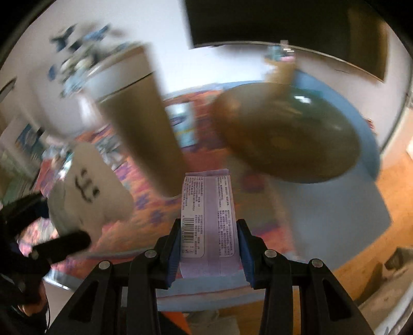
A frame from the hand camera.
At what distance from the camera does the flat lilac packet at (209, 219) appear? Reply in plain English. It's 11 centimeters away.
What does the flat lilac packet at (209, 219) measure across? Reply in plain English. 4 centimeters
